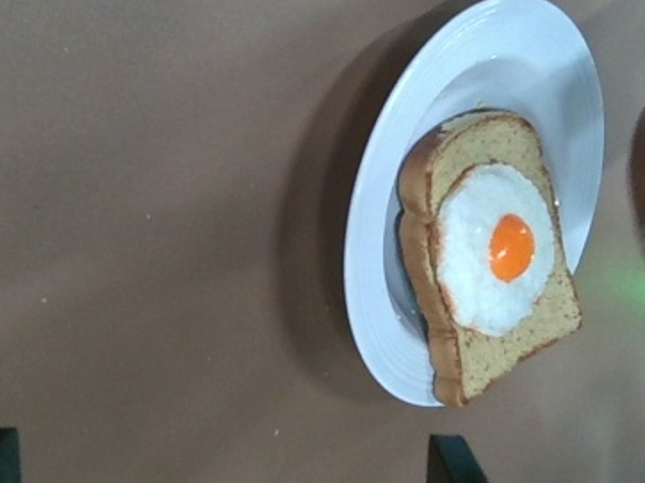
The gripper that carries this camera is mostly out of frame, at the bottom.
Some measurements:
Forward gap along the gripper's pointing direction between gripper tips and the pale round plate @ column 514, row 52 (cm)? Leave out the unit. 19.7
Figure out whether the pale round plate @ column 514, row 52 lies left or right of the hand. right
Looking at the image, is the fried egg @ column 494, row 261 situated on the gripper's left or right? right
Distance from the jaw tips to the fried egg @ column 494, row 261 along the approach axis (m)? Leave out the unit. 0.190
